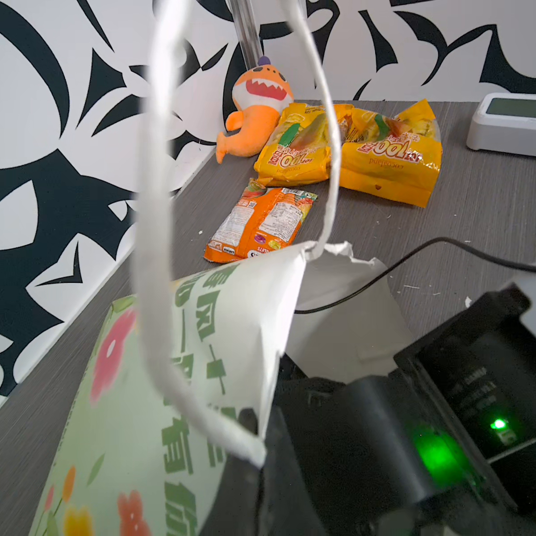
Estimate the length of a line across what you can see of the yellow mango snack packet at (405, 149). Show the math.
True size ≈ 14.6 cm
Edge pixels: (347, 136), (441, 157)
Apparent size = √((441 - 347)² + (157 - 136)²) = 96 px
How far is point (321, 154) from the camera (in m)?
0.464
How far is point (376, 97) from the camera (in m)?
0.667
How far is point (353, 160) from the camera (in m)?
0.425
